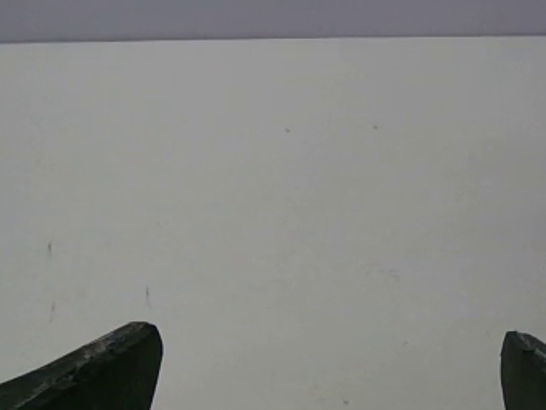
What is the distance between the camera and pixel [538, 153]? Tell me briefly.
Answer:
Its depth is about 57.0 cm.
Give me the direct distance from pixel [169, 237] to pixel [309, 29]. Tell me briefly.
Answer:
I'd say 30.4 cm.
From this vantage point, how far off is pixel [488, 97]? Tell me briefly.
Answer:
I'd estimate 62.5 cm.
closest to cam between pixel [346, 225] and pixel [476, 69]? Tell me briefly.
Answer:
Pixel [346, 225] is nearer.
